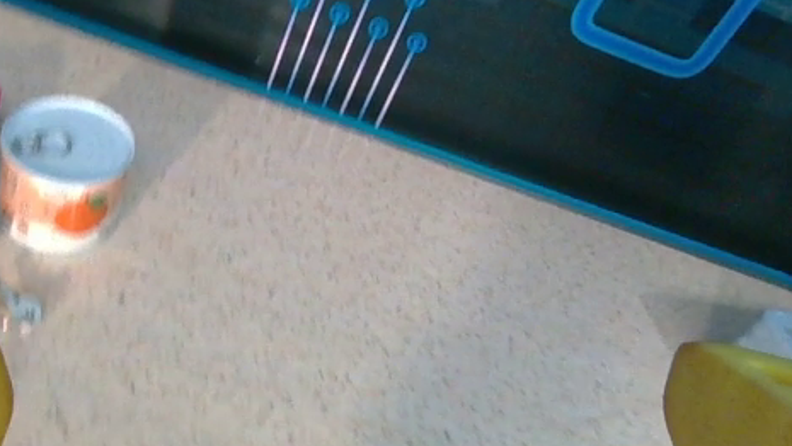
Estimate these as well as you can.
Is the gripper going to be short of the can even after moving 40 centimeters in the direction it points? No
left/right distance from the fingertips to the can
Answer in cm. Left 15.9 centimeters
